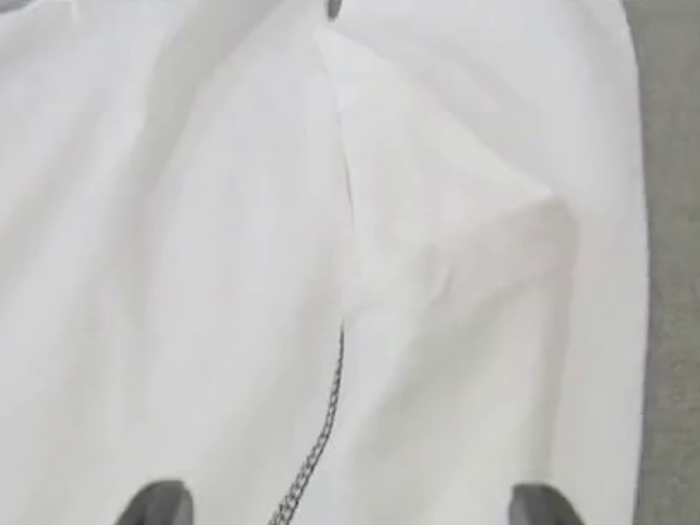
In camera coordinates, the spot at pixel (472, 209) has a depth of 242 mm.
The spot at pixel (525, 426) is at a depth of 198 mm.
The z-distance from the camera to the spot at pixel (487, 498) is 187 mm.
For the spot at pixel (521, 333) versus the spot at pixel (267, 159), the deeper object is the spot at pixel (267, 159).
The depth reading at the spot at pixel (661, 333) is 216 mm.
